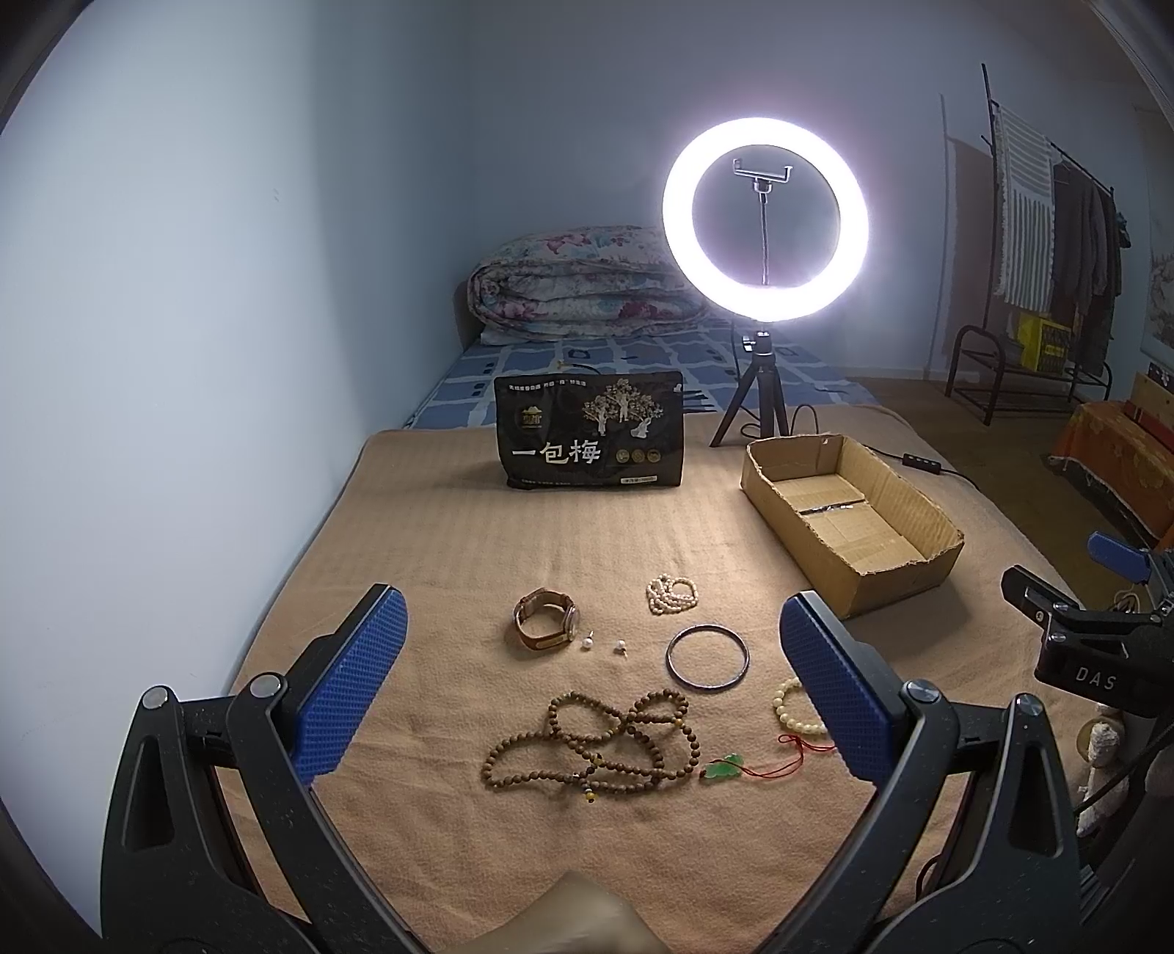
Query: Compute the norm of the vector from the tripod seen at (764, 369) to the brown watch seen at (544, 597). [centimetres] Reply in plain English.
Result: My estimate is 39.7 cm.
Query: Find the distance between the tripod seen at (764, 369) and the camera. [centimetres] Reply in plain English.
Result: Depth: 55.6 cm.
Query: I'm about to grab the black snack bag. How wide is it (centimetres)? Reply in plain English.
Result: 14.3 cm, roughly.
Query: Ranking the tan blanket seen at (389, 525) and the brown watch by distance from the camera, which comes out farther? Reply in plain English.
Result: Looks like the tan blanket.
Query: In the real world, how long is the black snack bag (centimetres)? Reply in plain English.
Result: My estimate is 23.4 cm.
